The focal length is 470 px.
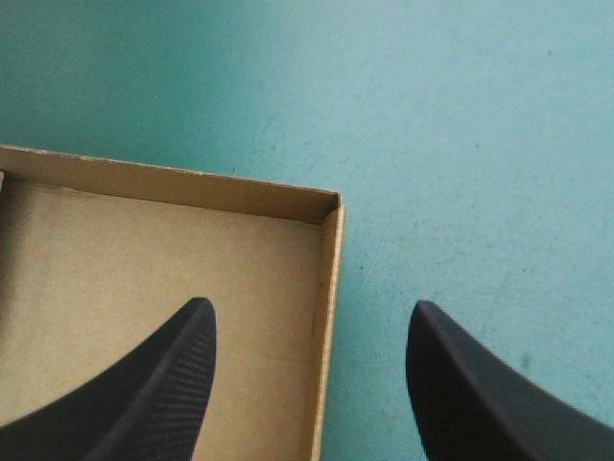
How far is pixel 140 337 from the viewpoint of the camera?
307mm

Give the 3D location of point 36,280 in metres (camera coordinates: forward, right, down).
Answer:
(0.318, -0.179, 0.048)

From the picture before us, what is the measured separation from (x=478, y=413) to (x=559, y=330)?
270 mm

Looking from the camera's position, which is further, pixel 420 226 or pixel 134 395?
pixel 420 226

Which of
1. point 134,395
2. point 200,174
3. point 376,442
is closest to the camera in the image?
point 134,395

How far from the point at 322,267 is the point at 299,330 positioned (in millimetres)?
47

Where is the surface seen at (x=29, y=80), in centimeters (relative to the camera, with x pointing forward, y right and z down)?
(34.5, -19.9, -9.2)

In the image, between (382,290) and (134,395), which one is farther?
(382,290)

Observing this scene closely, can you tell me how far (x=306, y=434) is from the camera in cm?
28.2

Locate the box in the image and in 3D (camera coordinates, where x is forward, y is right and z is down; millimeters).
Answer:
[143, 250], at (320, -109, 28)

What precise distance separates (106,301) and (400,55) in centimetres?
26.2

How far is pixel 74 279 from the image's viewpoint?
31.8 centimetres

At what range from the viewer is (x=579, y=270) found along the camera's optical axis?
12.31 inches

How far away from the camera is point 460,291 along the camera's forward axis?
31.3 cm

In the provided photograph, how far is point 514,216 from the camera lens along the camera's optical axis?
1.047 feet

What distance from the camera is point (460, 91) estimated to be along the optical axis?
0.334m

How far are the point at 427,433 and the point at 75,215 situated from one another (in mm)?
291

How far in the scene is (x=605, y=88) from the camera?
33.1cm
